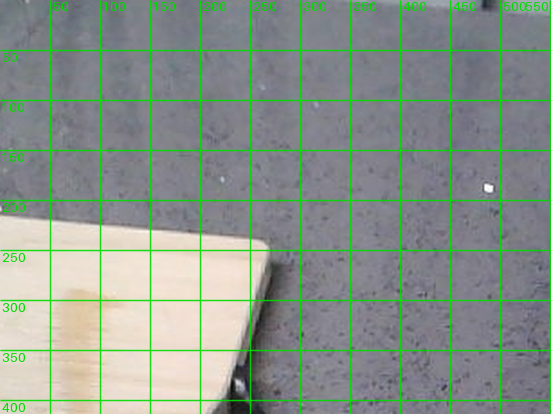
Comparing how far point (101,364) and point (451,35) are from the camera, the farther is point (451,35).
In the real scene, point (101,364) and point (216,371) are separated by 1.9 in, point to point.
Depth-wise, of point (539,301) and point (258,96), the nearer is point (539,301).
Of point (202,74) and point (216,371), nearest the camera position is point (216,371).
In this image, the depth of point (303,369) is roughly 15.4 in.
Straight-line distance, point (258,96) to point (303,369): 9.6 in.
